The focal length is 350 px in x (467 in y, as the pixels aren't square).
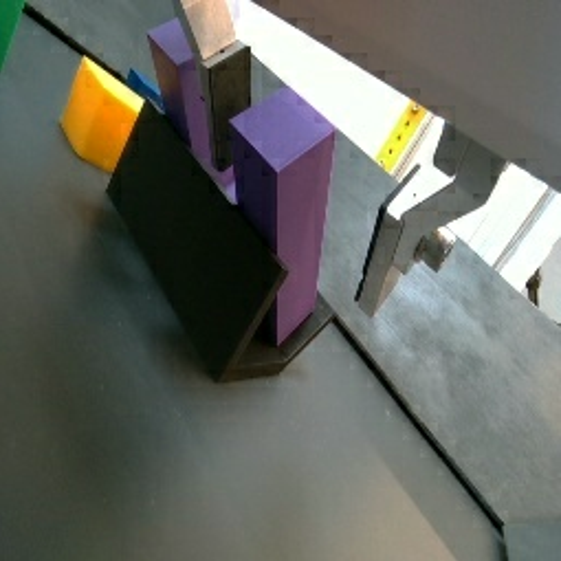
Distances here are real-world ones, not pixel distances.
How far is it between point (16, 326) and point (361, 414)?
0.700ft

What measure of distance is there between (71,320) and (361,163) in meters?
0.446

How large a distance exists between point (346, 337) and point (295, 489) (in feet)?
0.783

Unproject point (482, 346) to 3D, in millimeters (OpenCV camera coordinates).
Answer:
(213, 52, 364)

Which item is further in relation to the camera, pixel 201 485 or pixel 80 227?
pixel 80 227

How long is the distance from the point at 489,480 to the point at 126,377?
31.7cm

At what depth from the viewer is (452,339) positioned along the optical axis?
36.6 centimetres

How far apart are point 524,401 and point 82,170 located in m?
0.406

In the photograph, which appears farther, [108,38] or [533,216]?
[533,216]

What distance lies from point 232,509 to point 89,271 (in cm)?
9.2

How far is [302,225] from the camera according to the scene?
0.151 meters

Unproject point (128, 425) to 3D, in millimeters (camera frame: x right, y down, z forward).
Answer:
(-46, 33, 104)

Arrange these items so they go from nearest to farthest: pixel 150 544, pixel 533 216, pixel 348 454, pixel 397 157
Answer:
pixel 150 544 < pixel 348 454 < pixel 533 216 < pixel 397 157

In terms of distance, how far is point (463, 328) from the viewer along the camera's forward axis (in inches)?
14.70

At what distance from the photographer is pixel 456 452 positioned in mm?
310

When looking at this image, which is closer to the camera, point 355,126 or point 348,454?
point 348,454

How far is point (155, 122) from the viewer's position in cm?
18.6

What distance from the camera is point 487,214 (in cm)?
50.2

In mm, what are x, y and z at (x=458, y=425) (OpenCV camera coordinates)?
(166, 102, 322)

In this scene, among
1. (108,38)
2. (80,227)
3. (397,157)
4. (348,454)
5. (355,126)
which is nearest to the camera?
(80,227)

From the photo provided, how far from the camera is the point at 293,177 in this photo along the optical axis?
0.425 ft

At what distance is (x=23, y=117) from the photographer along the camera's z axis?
192 mm

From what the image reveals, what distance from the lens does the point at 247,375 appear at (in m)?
0.169
